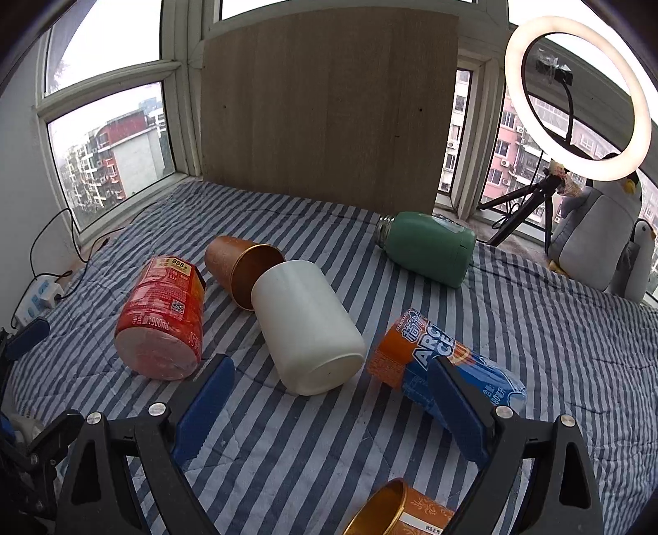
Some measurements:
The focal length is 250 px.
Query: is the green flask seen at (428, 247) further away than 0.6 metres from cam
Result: No
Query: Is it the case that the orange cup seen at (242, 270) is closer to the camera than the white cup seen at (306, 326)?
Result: No
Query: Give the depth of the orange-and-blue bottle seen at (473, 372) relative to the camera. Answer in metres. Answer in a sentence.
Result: I'd say 0.146 metres.
